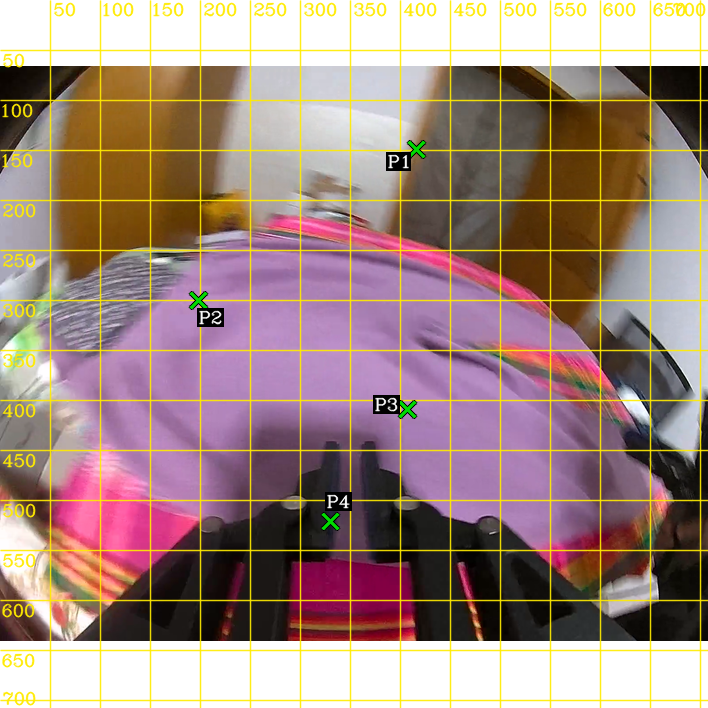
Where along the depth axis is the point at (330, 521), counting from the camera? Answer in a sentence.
Relative to the camera, the point at (330, 521) sits at a depth of 6.8 centimetres.
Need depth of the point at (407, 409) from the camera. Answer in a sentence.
The image puts the point at (407, 409) at a depth of 19.0 centimetres.
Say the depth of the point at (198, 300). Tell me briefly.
The point at (198, 300) sits 23.1 centimetres from the camera.
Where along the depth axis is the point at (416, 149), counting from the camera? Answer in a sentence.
The point at (416, 149) lies at roughly 106.2 centimetres from the camera.
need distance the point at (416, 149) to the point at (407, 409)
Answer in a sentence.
As the crow flies, the point at (416, 149) to the point at (407, 409) is 141.3 centimetres.
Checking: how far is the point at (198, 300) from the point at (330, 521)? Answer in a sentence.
A straight line from the point at (198, 300) to the point at (330, 521) would be 24.0 centimetres long.
